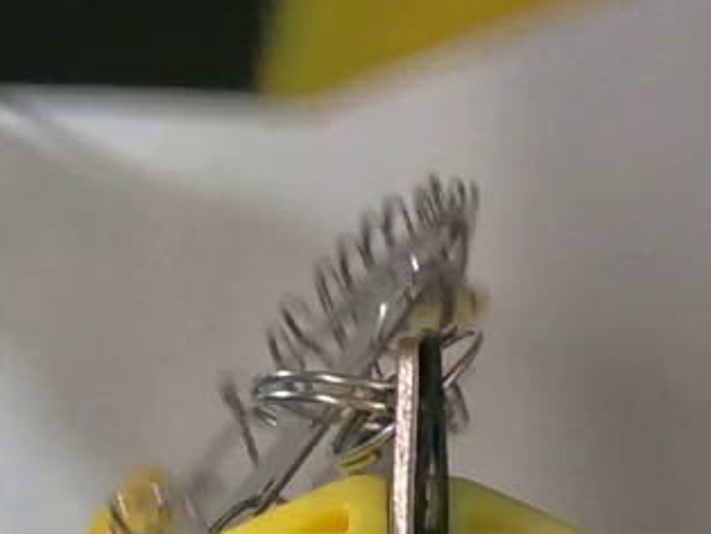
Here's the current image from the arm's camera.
[request] Now find how far the surface at [84, 519] is from the surface at [279, 286]. A rough figure will do.
[reply] Approx. 10 centimetres.
[request] From the camera's point of view, is the surface at [84, 519] or the surface at [453, 96] farther away?
[reply] The surface at [453, 96].
[request] Looking at this photo, is the surface at [152, 379] farther from the camera than the surface at [650, 195]?
[reply] Nope.
